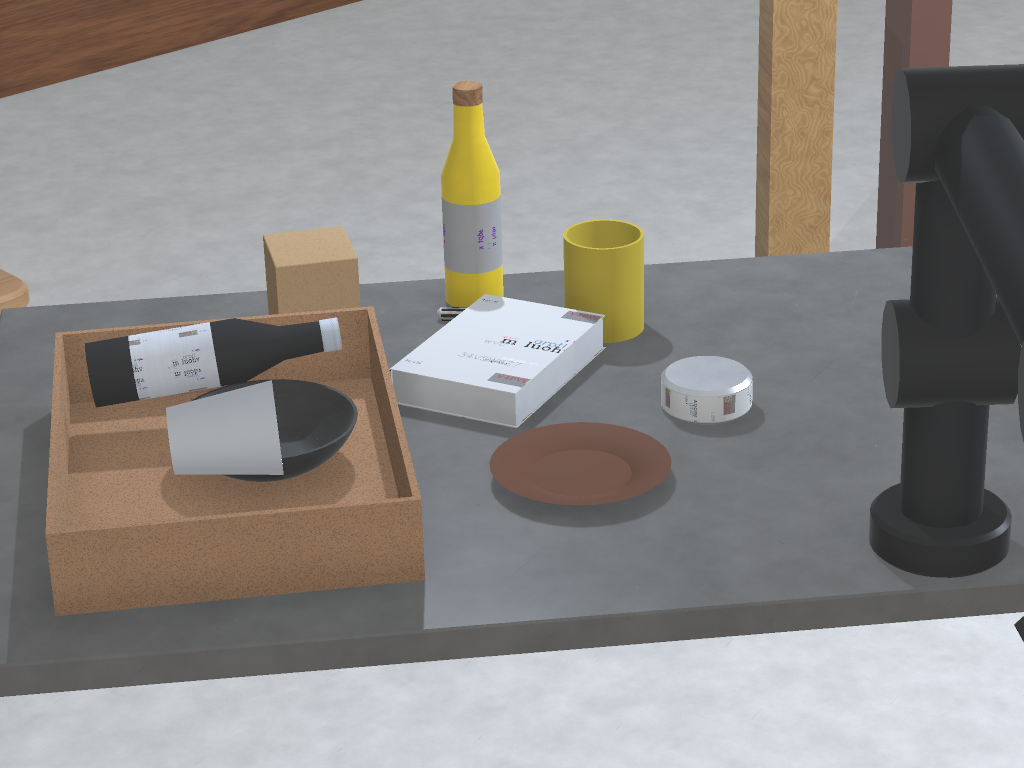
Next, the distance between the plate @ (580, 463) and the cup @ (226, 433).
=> approx. 0.33 metres
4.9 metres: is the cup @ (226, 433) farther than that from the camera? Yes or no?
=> no
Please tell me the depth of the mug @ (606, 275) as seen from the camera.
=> approx. 2.37 metres
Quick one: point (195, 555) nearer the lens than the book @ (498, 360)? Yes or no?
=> yes
